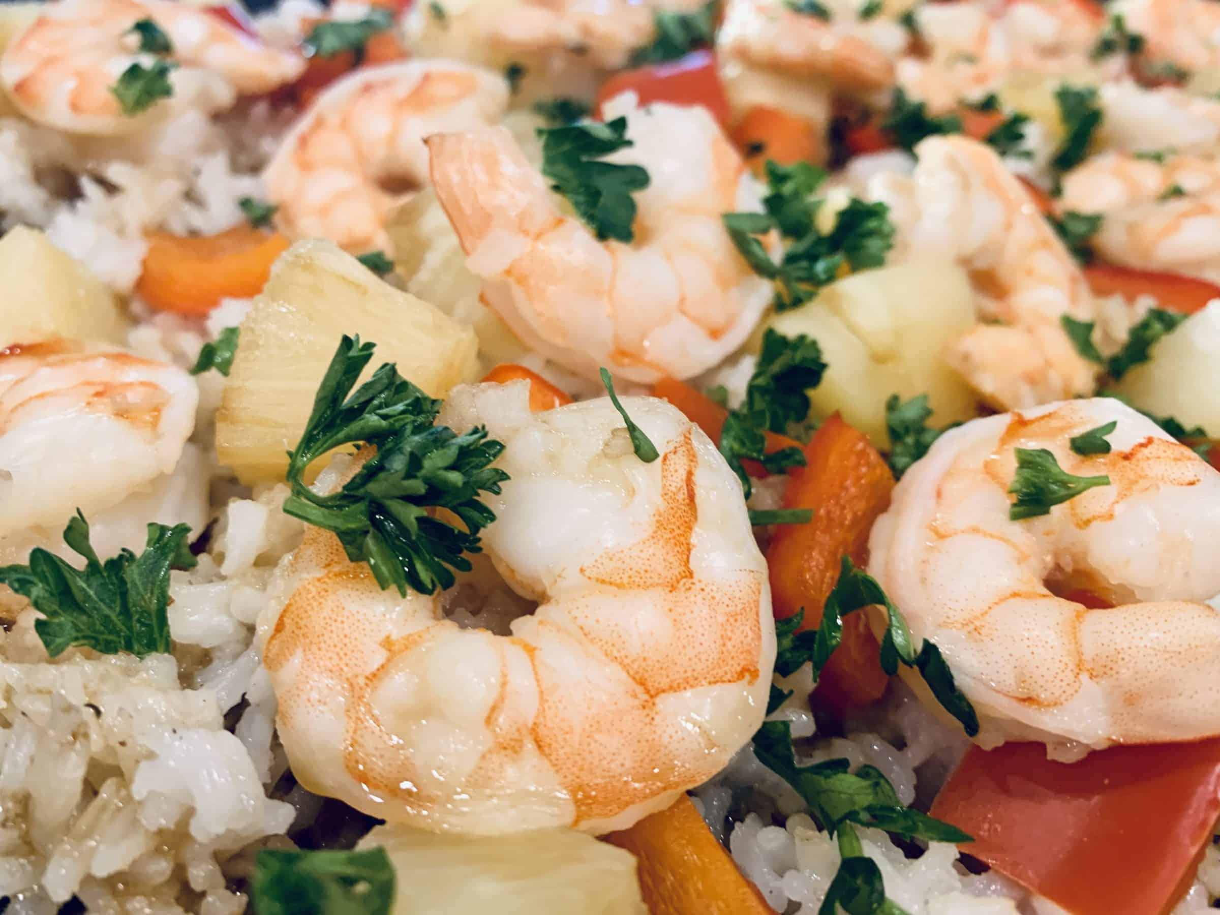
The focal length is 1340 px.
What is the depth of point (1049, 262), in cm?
17.6
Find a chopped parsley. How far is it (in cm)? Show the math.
Position in the image: (394, 476)
Endpoints: (331, 361), (453, 581)
Size in pixels = sqrt((453 - 331)^2 + (581 - 361)^2) = 252 px
True size ≈ 2.3 cm
Distance from the camera = focal length * true size / size in pixels = 1340 * 2.3 / 252 = 12.2 cm
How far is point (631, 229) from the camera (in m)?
0.16
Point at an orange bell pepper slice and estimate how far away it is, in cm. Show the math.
Position in the image: (822, 548)
Endpoints: (830, 419), (837, 711)
Size in pixels = sqrt((837 - 830)^2 + (711 - 419)^2) = 292 px
True size ≈ 3.2 cm
Distance from the camera = focal length * true size / size in pixels = 1340 * 3.2 / 292 = 14.7 cm
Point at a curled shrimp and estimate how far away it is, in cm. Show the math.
Position in the image: (566, 664)
Endpoints: (292, 763), (749, 532)
Size in pixels = sqrt((749 - 292)^2 + (763 - 532)^2) = 512 px
True size ≈ 4.4 cm
Distance from the camera = focal length * true size / size in pixels = 1340 * 4.4 / 512 = 11.5 cm
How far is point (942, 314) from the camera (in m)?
0.17
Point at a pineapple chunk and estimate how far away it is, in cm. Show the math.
Position in the image: (309, 345)
Endpoints: (216, 416), (414, 297)
Size in pixels = sqrt((414 - 216)^2 + (416 - 297)^2) = 231 px
True size ≈ 2.5 cm
Distance from the camera = focal length * true size / size in pixels = 1340 * 2.5 / 231 = 14.5 cm
